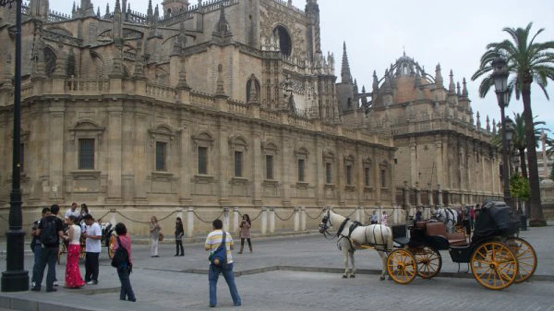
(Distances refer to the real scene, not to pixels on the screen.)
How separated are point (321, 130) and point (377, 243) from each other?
2677 cm

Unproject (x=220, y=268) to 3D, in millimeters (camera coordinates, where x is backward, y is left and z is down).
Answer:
(-9469, 917, 1849)

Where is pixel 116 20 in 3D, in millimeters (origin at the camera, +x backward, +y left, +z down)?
(-43062, 11917, -10003)

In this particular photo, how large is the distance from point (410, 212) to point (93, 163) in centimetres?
3102

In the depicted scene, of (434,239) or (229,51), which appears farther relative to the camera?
(229,51)

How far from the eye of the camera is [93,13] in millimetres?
48406

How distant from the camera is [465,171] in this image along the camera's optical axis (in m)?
66.6

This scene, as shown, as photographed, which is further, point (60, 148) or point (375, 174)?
point (375, 174)

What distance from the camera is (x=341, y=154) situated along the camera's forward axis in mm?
41531

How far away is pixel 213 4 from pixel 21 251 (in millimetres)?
49067

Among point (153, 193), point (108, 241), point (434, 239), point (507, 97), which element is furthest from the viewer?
point (153, 193)

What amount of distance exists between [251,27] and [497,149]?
3900cm

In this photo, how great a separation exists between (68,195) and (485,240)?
20711 millimetres

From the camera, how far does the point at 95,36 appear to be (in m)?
45.8

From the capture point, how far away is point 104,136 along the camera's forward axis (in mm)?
27234

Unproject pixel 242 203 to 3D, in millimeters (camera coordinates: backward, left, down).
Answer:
(-32781, 1960, 2689)

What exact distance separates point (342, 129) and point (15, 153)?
31868mm

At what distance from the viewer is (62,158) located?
88.1 ft

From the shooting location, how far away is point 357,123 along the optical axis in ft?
212

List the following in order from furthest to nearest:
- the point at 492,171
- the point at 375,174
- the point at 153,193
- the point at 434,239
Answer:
the point at 492,171 → the point at 375,174 → the point at 153,193 → the point at 434,239

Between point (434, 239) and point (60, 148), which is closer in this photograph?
point (434, 239)

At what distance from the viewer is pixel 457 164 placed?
64875 millimetres

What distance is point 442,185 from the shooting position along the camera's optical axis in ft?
201
